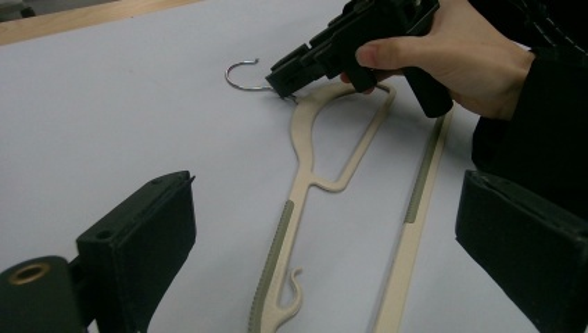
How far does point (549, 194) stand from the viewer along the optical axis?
0.202 m

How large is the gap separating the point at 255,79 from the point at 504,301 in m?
0.252

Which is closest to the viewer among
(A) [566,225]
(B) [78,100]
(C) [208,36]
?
(A) [566,225]

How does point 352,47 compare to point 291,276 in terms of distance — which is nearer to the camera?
point 291,276

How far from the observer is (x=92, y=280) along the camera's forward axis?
6.1 centimetres

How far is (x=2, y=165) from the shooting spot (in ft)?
0.633

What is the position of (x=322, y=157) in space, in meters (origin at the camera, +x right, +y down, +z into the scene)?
(0.021, -0.007, 0.231)

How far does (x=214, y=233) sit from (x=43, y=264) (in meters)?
0.121

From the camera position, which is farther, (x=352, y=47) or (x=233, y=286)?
(x=352, y=47)

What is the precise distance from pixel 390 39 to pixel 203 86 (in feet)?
0.533

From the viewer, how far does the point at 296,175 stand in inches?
8.51

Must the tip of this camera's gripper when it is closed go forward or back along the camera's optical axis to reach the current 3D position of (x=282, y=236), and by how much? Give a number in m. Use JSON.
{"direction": "forward", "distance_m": 0.061}

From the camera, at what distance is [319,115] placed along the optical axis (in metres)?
0.262

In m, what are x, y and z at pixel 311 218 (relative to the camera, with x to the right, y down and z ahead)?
(0.011, 0.034, 0.194)

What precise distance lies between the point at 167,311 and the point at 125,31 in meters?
0.295

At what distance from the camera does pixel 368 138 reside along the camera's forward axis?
0.248 metres

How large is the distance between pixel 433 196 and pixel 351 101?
0.374ft

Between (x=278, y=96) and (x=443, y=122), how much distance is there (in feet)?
0.501

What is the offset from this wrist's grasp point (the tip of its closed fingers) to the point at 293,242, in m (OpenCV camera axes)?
(-0.010, 0.037, 0.061)

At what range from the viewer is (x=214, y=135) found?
0.764 ft

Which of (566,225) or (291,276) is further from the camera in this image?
(291,276)

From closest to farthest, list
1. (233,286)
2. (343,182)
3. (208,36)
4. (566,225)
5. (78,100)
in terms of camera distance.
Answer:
(566,225), (233,286), (343,182), (78,100), (208,36)

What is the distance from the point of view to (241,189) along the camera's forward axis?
0.666ft

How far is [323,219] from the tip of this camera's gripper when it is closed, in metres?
0.086

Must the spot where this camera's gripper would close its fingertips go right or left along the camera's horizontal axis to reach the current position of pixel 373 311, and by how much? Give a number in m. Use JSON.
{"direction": "right", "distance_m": 0.033}

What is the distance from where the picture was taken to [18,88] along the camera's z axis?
241mm

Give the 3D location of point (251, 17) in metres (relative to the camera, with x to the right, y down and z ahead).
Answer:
(-0.052, -0.183, 0.368)
